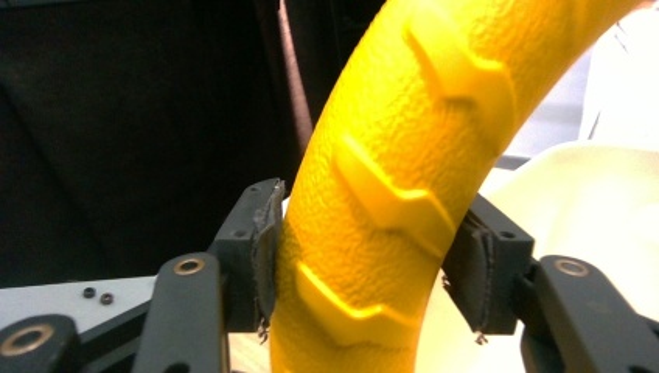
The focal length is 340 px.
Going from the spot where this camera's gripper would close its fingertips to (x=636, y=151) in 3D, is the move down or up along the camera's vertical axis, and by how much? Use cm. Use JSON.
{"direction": "up", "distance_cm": 2.8}

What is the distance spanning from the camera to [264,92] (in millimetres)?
1275

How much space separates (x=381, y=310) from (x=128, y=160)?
3.580ft

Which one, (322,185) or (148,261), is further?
(148,261)

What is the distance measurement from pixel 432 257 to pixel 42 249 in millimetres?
1138

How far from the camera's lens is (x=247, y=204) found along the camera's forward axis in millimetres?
85

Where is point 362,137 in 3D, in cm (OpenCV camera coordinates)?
(0.7, -0.9, 6.5)

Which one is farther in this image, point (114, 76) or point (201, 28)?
point (201, 28)

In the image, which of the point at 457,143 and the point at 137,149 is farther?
the point at 137,149

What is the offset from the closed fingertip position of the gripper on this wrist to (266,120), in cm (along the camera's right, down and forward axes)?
(-25.0, -26.0, 119.5)

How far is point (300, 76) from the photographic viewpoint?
4.580ft

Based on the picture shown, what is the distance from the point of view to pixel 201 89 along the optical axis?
3.550 feet

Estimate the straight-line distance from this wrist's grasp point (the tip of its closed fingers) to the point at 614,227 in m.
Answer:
0.196

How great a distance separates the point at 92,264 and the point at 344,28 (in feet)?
3.843

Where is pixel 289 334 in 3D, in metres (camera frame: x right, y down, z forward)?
(-0.009, 0.035, 0.080)

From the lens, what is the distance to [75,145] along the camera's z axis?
34.90 inches

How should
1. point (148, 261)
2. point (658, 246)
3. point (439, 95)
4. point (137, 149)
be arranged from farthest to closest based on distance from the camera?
point (148, 261) → point (137, 149) → point (658, 246) → point (439, 95)

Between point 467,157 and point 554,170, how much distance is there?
19.7 cm

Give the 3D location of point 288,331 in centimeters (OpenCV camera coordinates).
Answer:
(-1.0, 3.4, 8.0)

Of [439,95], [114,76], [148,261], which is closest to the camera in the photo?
[439,95]

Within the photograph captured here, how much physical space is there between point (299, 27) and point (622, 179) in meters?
1.316

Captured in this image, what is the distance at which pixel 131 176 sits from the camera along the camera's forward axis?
99.5 cm

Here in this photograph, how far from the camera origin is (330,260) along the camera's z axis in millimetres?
71

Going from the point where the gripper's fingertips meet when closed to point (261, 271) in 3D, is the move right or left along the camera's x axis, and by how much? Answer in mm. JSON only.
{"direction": "left", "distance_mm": 23}

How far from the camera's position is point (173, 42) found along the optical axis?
99.3 cm

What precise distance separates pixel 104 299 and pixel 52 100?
94.9 cm

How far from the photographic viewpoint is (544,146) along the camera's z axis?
4.925 feet
